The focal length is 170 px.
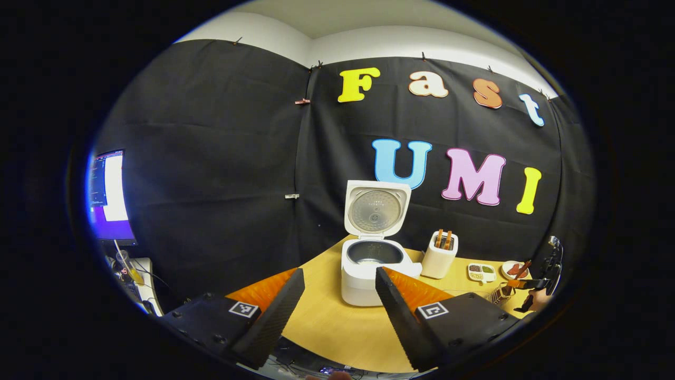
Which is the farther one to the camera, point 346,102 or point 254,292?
point 346,102

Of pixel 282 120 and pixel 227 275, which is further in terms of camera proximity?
pixel 282 120

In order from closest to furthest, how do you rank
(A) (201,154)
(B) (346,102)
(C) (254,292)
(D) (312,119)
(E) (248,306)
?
(E) (248,306) → (C) (254,292) → (A) (201,154) → (B) (346,102) → (D) (312,119)

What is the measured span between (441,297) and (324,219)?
103.5 cm

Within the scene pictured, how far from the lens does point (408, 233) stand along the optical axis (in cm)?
86.6

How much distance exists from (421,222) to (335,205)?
52.5cm

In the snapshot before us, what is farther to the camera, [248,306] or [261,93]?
[261,93]

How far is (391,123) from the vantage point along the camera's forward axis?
2.665 ft

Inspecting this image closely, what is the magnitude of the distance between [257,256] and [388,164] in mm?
972

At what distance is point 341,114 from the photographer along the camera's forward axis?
0.922 m

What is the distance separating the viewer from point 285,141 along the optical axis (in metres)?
0.956

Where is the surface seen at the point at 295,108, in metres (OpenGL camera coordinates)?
(-0.284, 0.639, -0.968)

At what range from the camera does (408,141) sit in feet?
2.613

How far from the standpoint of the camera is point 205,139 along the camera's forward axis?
22.26 inches

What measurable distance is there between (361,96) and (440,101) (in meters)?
0.465

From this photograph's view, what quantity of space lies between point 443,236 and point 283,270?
3.424 ft

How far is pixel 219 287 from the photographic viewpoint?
64.0 cm

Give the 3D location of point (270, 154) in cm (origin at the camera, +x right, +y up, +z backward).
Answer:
(-38.8, 25.6, -89.2)

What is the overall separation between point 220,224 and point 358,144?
0.893 metres

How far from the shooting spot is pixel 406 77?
705mm

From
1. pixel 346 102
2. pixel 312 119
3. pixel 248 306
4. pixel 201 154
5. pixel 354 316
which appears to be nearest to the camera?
pixel 248 306

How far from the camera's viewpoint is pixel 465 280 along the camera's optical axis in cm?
46.5

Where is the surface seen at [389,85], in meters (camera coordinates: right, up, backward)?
(0.298, 0.716, -0.759)
